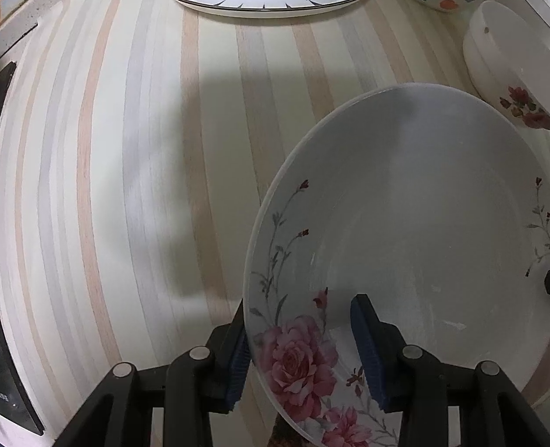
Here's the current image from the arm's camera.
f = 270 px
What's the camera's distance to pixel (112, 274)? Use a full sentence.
As far as I can tell, pixel (112, 274) is 158 millimetres from the camera.

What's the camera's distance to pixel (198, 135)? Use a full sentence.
As far as I can tell, pixel (198, 135) is 163 millimetres from the camera.

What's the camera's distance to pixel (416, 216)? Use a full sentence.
As far as I can tell, pixel (416, 216) is 134 millimetres from the camera.

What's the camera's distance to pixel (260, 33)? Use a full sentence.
As far as I can tell, pixel (260, 33) is 168 millimetres from the camera.

